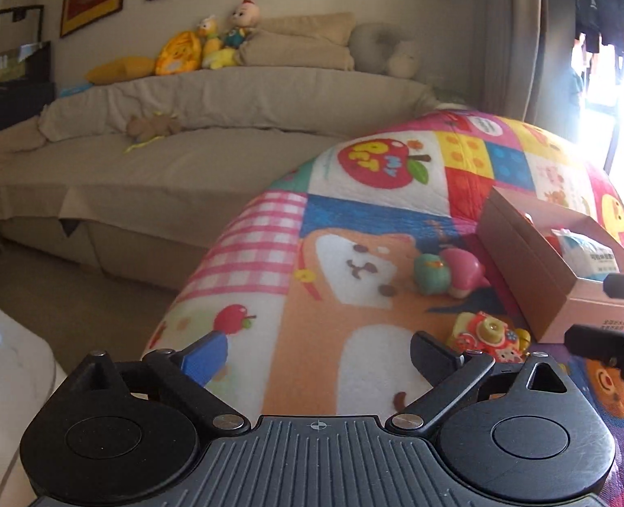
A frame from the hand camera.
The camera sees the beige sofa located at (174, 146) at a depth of 913 millimetres.
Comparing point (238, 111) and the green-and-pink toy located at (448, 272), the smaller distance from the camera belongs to the green-and-pink toy located at (448, 272).
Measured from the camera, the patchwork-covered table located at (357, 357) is 187 millimetres away.
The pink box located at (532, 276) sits 225 millimetres from the camera.
